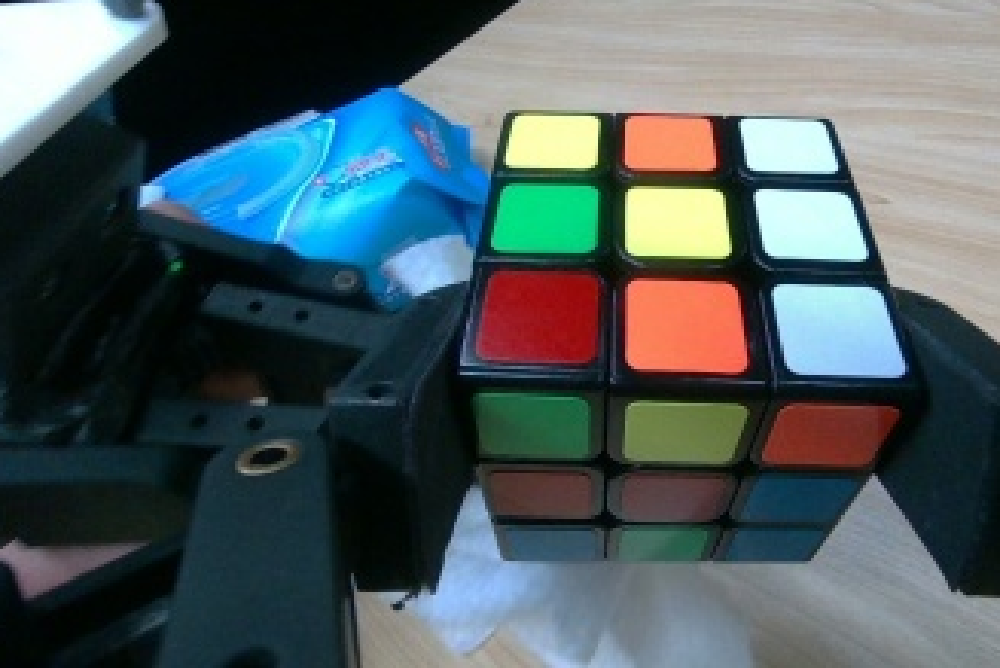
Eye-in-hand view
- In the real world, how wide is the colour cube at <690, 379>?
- Close to 5.3 cm.
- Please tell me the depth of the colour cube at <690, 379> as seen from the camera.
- 7.6 cm, roughly.
